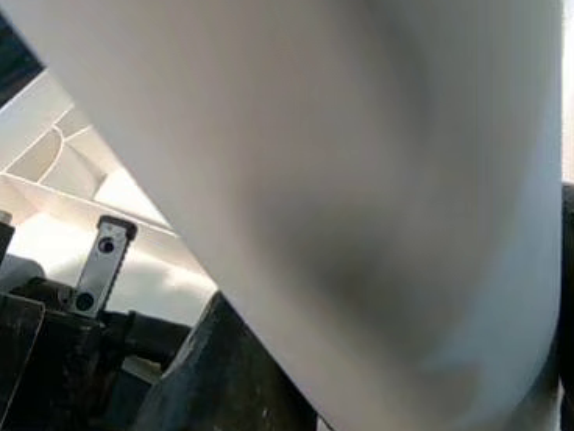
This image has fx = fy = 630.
Operator: Tell me the distance from the camera to the spot at pixel (69, 370). (in mm) Number only.
Robot: 187
Operator: What is the distance between the camera and the spot at pixel (431, 420) (mm)? Number only.
Robot: 65
Operator: I'm checking: the spot at pixel (91, 177) further than 140 millimetres from the camera? True or false?
Robot: true
Operator: Guess how far the spot at pixel (95, 255) is from the lens. (in mm) Number only.
Robot: 200
Operator: How much distance separates the camera from the spot at pixel (570, 316) (mm)? Number only.
Robot: 66
